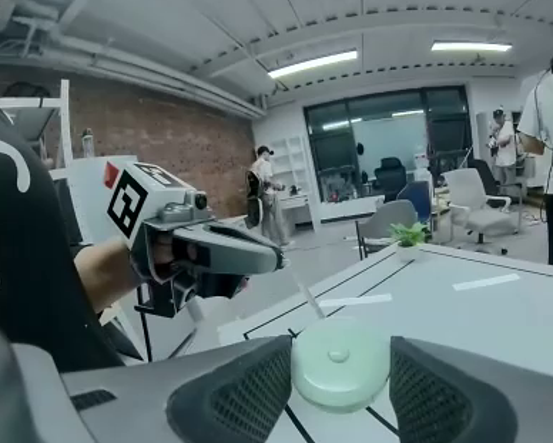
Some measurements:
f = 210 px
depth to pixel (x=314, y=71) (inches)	134.9
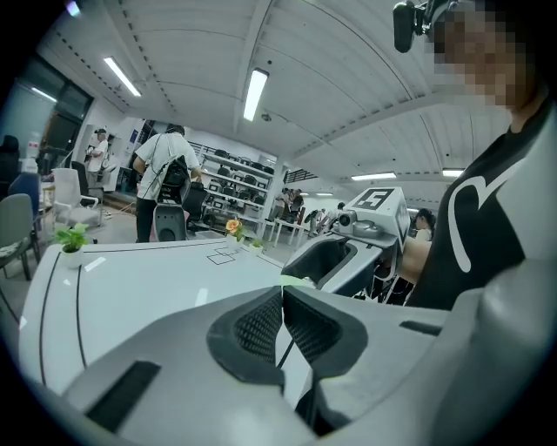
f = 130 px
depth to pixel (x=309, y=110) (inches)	75.8
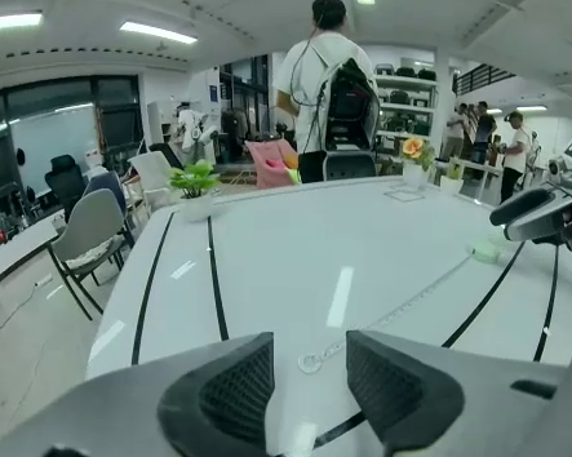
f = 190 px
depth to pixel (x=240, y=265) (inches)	9.1
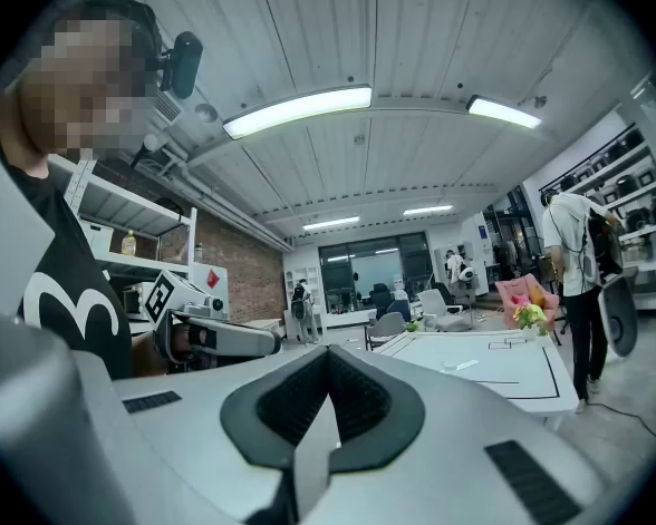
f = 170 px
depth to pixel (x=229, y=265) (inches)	106.7
